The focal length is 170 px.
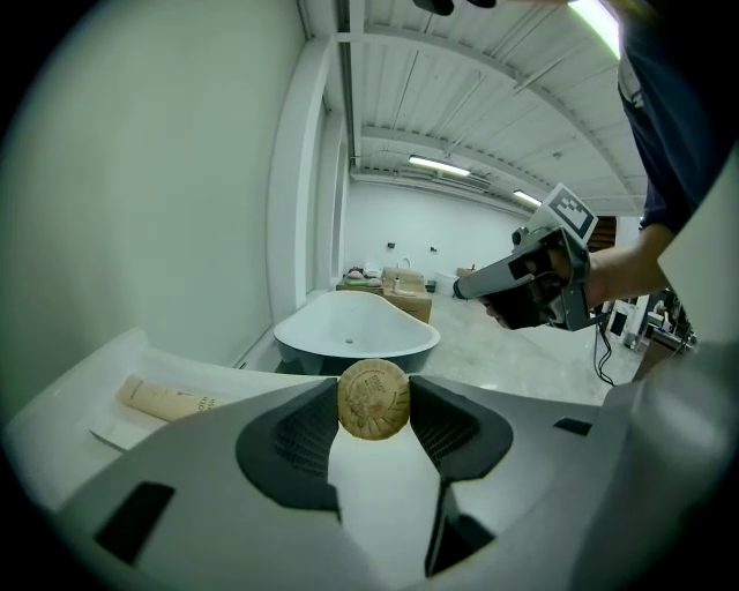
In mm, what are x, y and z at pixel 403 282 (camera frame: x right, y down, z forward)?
(400, -141, 2045)

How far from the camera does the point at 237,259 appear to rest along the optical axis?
620 mm

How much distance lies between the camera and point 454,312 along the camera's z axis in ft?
9.45

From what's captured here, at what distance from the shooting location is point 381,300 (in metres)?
1.42

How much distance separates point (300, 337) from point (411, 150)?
3.41 m

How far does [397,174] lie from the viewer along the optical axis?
10.924 feet

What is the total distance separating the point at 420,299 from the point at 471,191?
350.1cm

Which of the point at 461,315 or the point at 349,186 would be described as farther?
the point at 349,186

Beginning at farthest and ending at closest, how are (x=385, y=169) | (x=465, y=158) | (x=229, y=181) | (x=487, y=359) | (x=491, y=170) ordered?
(x=385, y=169) > (x=491, y=170) > (x=465, y=158) > (x=487, y=359) > (x=229, y=181)

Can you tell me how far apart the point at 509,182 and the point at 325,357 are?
16.084 ft

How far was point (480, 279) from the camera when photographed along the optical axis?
0.16 meters

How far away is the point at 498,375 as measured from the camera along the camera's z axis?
4.285 ft

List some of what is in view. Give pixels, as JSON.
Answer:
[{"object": "disc", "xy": [373, 399]}]

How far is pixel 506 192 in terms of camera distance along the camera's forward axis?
336.0 cm

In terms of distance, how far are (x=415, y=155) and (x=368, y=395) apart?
3.40 meters

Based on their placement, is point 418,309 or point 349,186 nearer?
point 418,309

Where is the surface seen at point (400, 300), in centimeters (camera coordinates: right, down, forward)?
(32.2, 7.1, 183.6)

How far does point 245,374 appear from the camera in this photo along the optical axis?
0.19m
